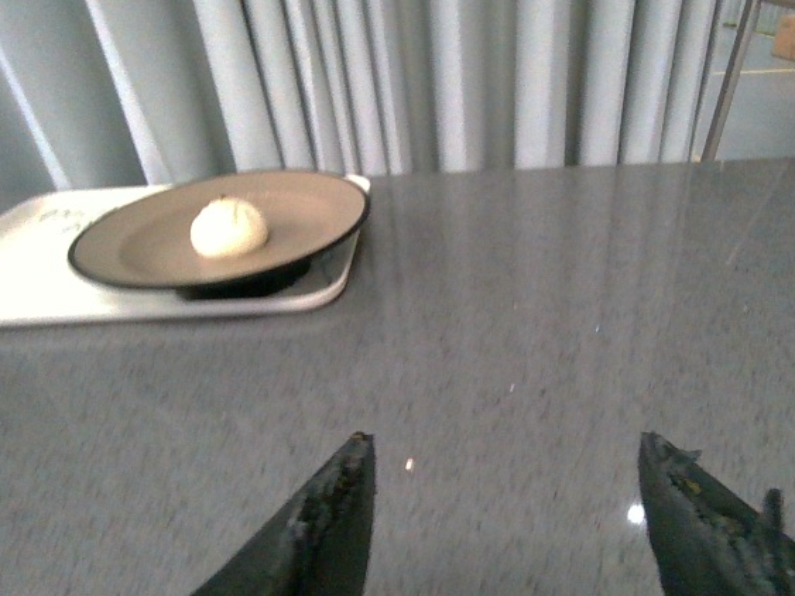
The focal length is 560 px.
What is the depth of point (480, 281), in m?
0.452
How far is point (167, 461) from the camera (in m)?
0.302
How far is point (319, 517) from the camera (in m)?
0.075
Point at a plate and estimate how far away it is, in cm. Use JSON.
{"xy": [136, 246], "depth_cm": 45.1}
